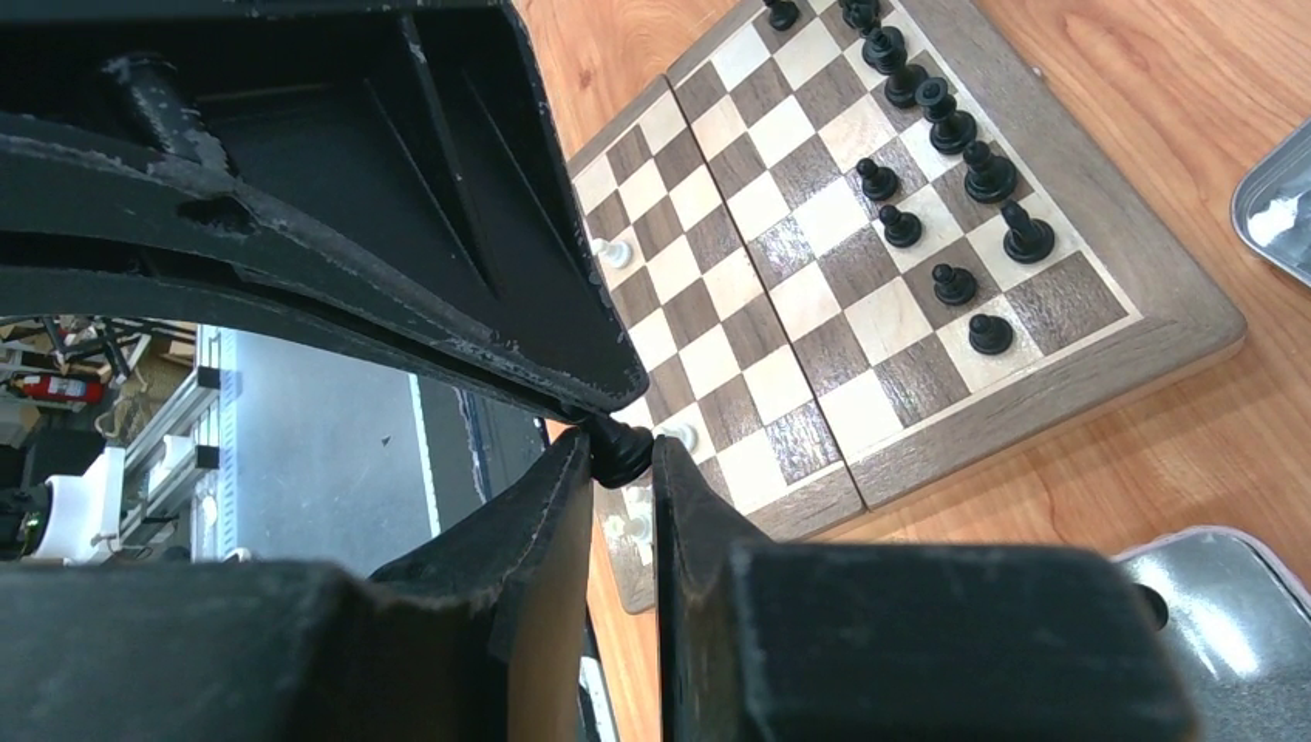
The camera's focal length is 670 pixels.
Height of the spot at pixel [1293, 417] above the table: 0.000 metres
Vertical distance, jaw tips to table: 0.193 metres
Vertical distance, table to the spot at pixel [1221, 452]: 0.000 metres
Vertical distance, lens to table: 0.307 metres
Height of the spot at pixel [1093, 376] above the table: 0.025 metres
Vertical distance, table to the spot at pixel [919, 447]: 0.025 metres
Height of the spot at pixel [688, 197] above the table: 0.024 metres
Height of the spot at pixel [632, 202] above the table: 0.025 metres
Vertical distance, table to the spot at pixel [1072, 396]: 0.025 metres
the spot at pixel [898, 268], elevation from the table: 0.026 metres
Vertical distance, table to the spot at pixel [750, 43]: 0.025 metres
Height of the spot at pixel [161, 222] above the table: 0.284 metres
